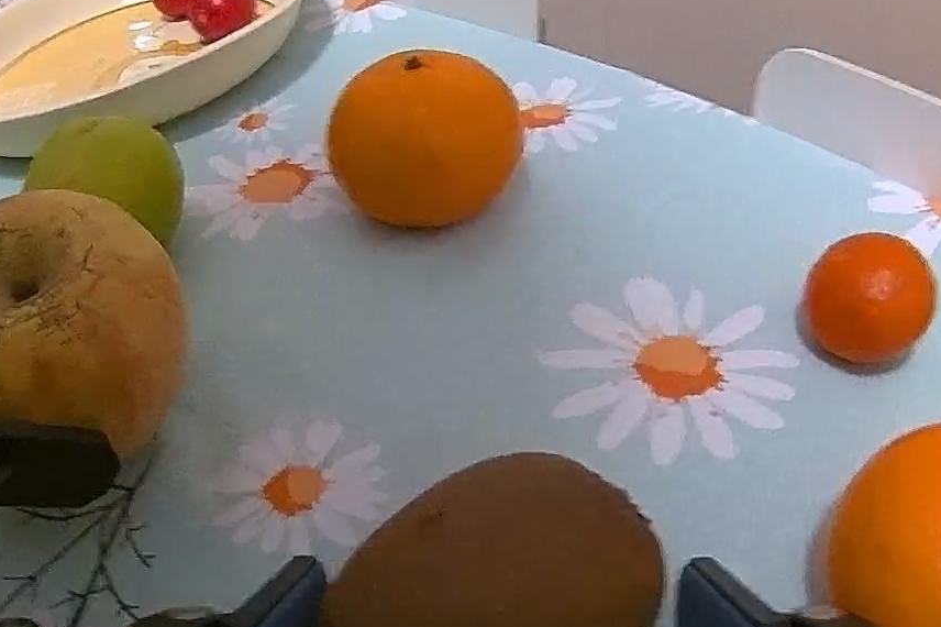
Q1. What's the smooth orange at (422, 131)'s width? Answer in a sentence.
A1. Measured across, the smooth orange at (422, 131) comes to 5.9cm.

